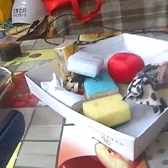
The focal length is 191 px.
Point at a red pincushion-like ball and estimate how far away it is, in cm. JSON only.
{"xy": [125, 68], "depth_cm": 32.7}
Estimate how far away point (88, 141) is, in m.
0.23
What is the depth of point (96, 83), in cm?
30.5
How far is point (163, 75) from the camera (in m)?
0.27
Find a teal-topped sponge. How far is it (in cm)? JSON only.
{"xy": [100, 88], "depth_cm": 29.1}
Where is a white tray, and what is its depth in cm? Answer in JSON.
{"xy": [105, 133], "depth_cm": 19.8}
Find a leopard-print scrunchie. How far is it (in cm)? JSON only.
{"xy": [144, 92], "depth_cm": 25.4}
